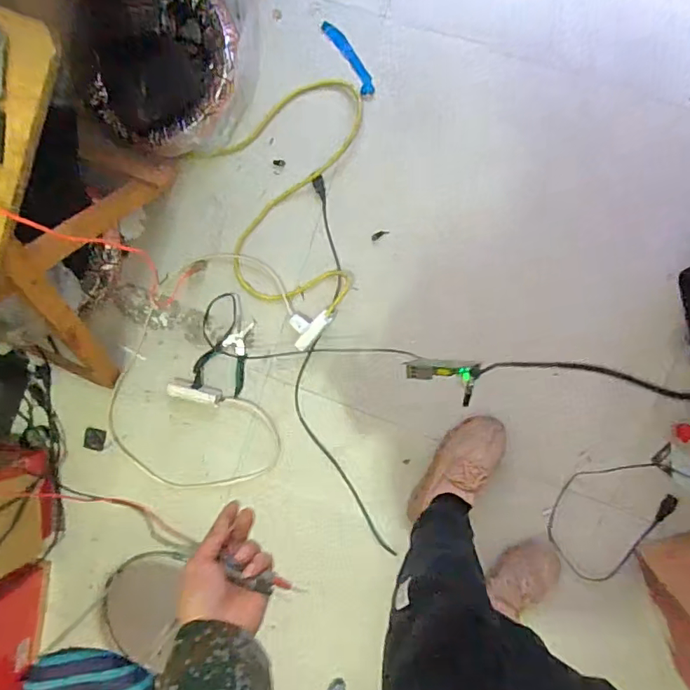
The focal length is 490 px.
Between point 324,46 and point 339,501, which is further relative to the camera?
point 339,501

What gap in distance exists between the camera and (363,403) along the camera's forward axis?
111.8cm

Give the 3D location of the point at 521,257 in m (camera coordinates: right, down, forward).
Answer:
(0.390, -0.193, 1.094)

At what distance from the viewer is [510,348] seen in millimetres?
1102

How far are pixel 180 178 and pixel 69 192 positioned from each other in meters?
0.216

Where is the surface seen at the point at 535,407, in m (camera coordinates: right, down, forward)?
(0.417, 0.136, 1.083)

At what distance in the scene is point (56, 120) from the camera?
0.933m

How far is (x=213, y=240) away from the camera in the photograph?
3.629 ft

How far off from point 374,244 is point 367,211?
0.227 feet

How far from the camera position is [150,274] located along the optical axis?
1115 millimetres

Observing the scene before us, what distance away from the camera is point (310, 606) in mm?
1162

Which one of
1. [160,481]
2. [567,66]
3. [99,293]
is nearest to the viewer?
[567,66]

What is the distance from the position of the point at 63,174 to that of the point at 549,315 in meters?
1.036

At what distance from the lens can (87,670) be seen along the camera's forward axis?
40.67 inches

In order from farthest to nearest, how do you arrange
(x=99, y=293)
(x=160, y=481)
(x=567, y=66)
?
1. (x=160, y=481)
2. (x=99, y=293)
3. (x=567, y=66)

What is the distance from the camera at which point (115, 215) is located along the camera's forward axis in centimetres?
107.4

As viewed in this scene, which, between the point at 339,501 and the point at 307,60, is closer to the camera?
the point at 307,60

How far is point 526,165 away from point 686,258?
1.195ft

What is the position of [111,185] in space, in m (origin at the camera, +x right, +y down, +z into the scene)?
(-0.487, -0.333, 1.034)

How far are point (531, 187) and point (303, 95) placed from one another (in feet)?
1.689

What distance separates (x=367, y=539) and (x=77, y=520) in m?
0.734

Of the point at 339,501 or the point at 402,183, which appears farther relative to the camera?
the point at 339,501

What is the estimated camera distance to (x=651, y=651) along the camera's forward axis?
3.394 ft
